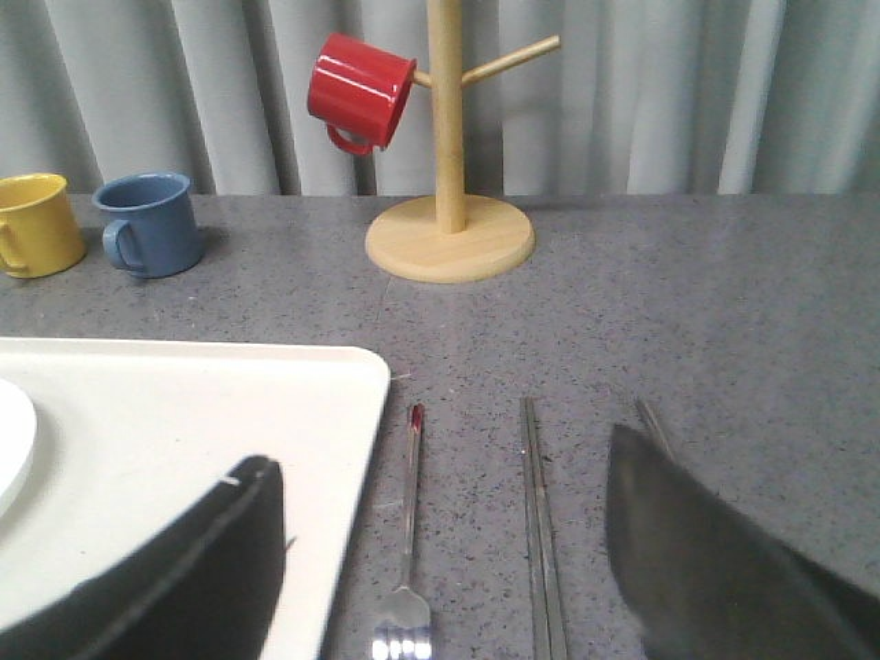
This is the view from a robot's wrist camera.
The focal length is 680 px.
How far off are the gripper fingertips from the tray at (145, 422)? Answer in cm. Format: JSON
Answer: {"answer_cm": 35.4}
